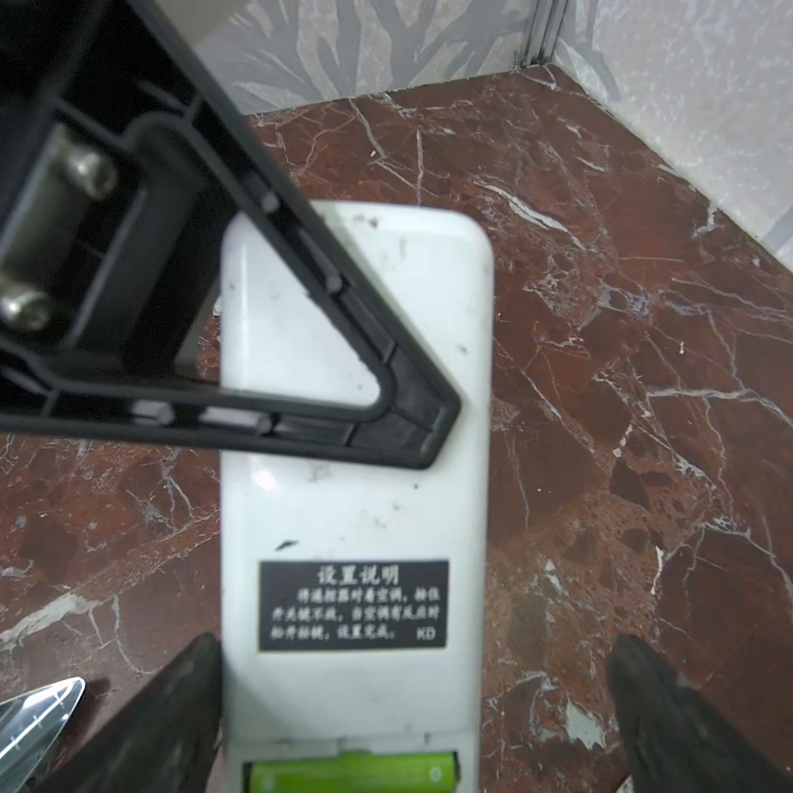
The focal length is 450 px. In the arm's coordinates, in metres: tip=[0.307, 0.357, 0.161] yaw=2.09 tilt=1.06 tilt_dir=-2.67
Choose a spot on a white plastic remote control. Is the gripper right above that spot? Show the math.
White plastic remote control: pixel (353, 507)
Where the gripper would land: (406, 655)
Error right in the image ≈ -0.012 m
Error up in the image ≈ 0.022 m
Image right, in the arm's axes = (cos(yaw), sin(yaw)) = (cos(2.09), sin(2.09)) = (-0.496, 0.868)
Image up, in the arm's axes = (-sin(yaw), cos(yaw)) = (-0.868, -0.496)
Move = error right × image right + error up × image up = -0.012 × (-0.496, 0.868) + 0.022 × (-0.868, -0.496) = (-0.013, -0.021) m
Target = tip + move = (0.307, 0.357) + (-0.013, -0.021) = (0.294, 0.336) m
Distance to move = √((-0.013)² + (-0.021)²) = 0.025 m
Lined up (within 0.02 m)? 0.025 ≥ 0.02, so no
